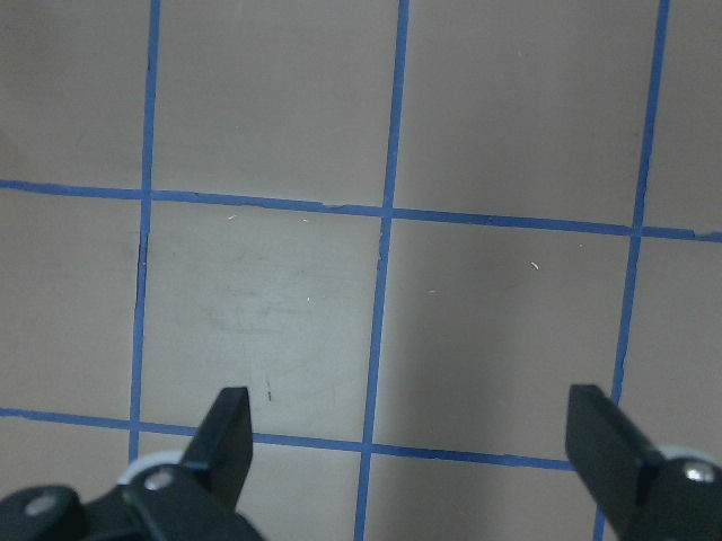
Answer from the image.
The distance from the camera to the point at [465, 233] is 51.1 cm.
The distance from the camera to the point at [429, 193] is 51.0 cm.
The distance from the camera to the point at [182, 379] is 53.4 cm.
